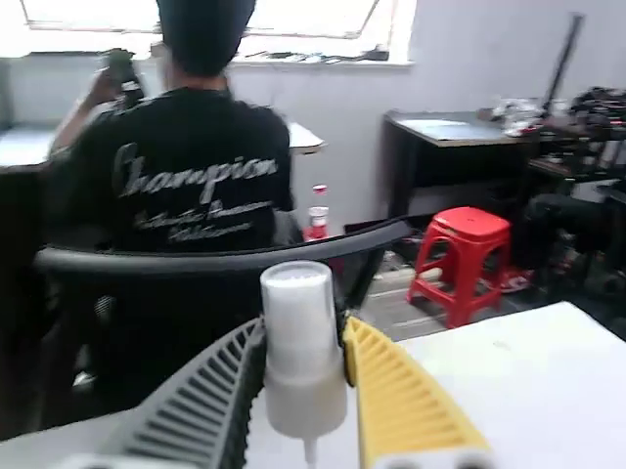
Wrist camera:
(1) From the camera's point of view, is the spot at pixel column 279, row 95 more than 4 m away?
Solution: No.
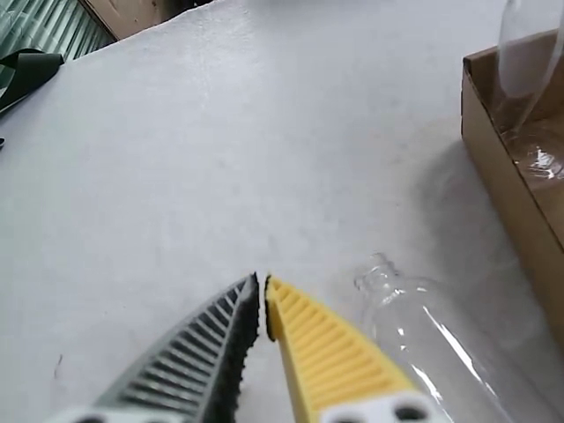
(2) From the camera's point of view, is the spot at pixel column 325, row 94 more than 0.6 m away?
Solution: No.
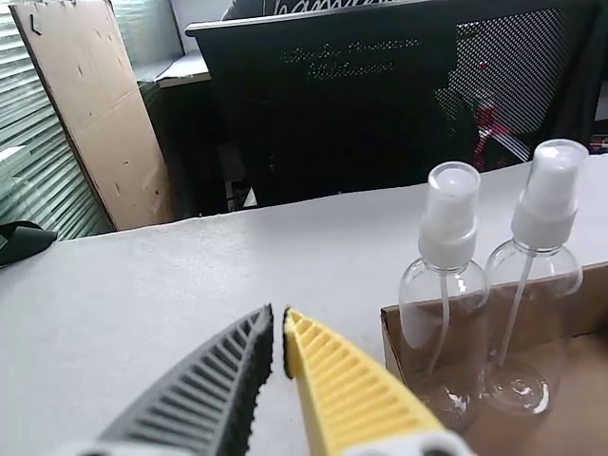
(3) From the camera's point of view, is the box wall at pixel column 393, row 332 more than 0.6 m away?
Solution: No.
